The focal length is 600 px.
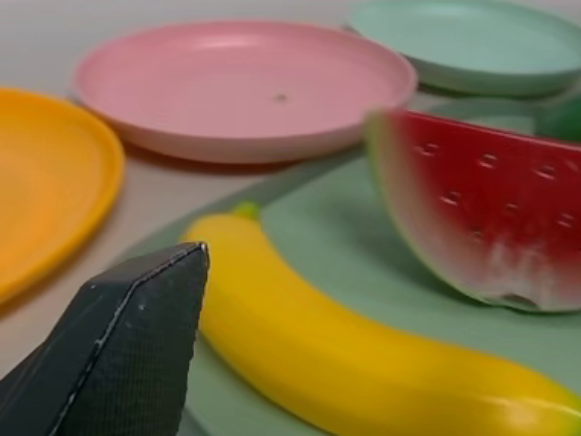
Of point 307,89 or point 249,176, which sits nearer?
point 249,176

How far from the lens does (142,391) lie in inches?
2.97

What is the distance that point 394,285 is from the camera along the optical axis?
230mm

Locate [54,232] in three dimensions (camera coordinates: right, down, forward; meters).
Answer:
(-0.093, 0.006, 0.249)

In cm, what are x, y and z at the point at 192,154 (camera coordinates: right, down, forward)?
(-4.5, -3.0, 28.6)

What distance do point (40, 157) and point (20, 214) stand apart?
1.67 inches

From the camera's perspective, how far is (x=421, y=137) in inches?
7.76

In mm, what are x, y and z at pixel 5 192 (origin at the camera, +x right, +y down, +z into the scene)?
(-124, -11, 277)

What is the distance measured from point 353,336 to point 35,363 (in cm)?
11.6

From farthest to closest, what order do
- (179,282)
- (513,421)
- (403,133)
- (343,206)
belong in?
(343,206) > (403,133) > (513,421) > (179,282)

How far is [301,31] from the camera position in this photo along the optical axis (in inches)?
16.97

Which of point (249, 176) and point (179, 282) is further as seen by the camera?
point (249, 176)

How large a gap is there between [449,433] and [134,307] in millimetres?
104

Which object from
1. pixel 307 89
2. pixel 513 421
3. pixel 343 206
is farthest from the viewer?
pixel 307 89

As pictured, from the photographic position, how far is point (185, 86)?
37.2 centimetres

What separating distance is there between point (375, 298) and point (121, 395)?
0.536 feet

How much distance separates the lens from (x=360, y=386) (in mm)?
160

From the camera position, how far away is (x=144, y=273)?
8.0 cm

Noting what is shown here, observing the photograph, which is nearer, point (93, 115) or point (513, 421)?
point (513, 421)

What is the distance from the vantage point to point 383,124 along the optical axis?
0.20 m

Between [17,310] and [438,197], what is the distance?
15.3cm

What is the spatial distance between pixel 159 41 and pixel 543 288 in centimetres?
31.3

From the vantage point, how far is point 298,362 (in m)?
0.17
